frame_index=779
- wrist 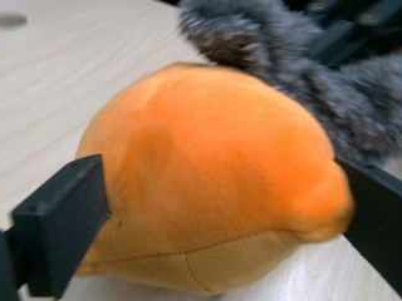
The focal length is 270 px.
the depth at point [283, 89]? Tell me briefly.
Maybe 12.4 cm.
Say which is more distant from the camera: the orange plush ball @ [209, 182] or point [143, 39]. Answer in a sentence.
Point [143, 39] lies farther out.
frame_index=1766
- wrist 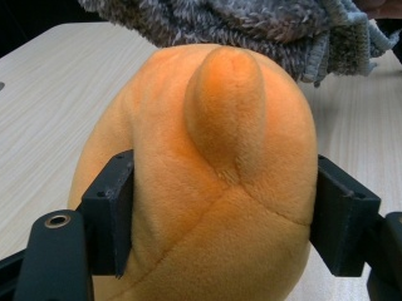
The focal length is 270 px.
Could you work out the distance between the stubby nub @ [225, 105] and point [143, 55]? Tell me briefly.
Best guess: 35.6 cm.
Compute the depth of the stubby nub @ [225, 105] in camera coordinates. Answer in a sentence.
I'd estimate 6.7 cm.
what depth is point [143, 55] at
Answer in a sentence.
It's roughly 38.9 cm from the lens.
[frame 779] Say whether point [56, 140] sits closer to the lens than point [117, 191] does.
No.
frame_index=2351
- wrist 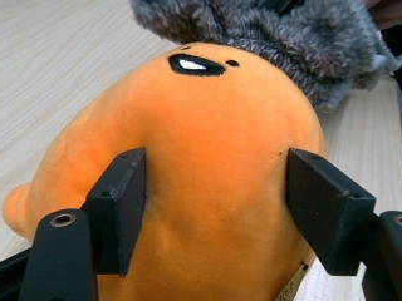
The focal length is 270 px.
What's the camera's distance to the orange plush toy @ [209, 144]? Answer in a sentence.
The depth is 8.5 cm.
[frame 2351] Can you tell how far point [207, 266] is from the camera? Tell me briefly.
Estimated at 8.1 cm.
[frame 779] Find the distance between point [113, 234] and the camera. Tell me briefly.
About 9.1 cm from the camera.
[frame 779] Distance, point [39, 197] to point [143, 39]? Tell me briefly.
About 36.5 cm apart.
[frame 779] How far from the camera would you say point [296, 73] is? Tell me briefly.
Somewhere near 12.2 cm.
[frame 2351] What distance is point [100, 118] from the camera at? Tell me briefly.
9.4 cm, roughly.
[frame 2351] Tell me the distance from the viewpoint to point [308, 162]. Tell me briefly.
8.1 cm.
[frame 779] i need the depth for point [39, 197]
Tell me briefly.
Close to 6.3 cm.
